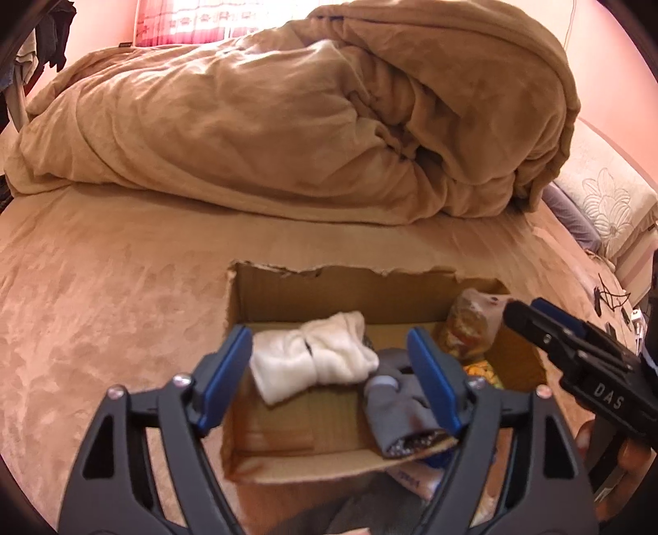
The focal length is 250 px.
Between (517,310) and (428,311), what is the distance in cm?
10.0

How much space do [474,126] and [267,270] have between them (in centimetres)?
27.9

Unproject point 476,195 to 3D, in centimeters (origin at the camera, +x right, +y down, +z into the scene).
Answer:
(26.5, -12.6, 38.4)

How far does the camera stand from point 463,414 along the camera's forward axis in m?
0.06

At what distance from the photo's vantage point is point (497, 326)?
184mm

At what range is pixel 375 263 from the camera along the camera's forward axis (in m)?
0.28

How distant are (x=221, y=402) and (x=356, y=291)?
12.8cm

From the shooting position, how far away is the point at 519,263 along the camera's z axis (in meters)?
0.38

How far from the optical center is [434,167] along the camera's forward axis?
33.6 centimetres

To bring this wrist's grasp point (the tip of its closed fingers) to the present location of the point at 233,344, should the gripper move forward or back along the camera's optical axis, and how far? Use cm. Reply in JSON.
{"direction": "back", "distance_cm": 3.3}

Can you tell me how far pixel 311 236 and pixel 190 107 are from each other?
21.9 cm

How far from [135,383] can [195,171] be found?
0.24 metres

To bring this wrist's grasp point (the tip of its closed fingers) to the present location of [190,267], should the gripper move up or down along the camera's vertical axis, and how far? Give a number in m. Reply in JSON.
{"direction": "up", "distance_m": 0.034}

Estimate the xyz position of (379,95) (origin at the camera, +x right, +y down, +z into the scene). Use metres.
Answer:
(0.067, -0.221, 0.268)

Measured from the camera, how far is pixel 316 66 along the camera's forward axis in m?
0.21

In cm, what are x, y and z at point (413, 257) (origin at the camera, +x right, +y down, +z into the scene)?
(10.9, -1.1, 30.8)

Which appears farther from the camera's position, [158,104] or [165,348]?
[158,104]

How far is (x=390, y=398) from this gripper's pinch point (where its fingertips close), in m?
0.06

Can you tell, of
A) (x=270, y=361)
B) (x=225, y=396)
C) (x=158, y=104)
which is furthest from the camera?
(x=158, y=104)

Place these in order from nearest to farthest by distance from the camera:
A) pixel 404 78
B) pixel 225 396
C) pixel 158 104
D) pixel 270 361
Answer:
1. pixel 225 396
2. pixel 270 361
3. pixel 158 104
4. pixel 404 78

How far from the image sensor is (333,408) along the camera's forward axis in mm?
167

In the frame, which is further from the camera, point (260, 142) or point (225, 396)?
point (260, 142)

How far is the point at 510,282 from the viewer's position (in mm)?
325

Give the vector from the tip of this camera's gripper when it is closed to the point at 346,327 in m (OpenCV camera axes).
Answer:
(0.013, 0.008, 0.042)

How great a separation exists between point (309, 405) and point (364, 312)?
0.09 m

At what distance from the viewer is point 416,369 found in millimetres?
100
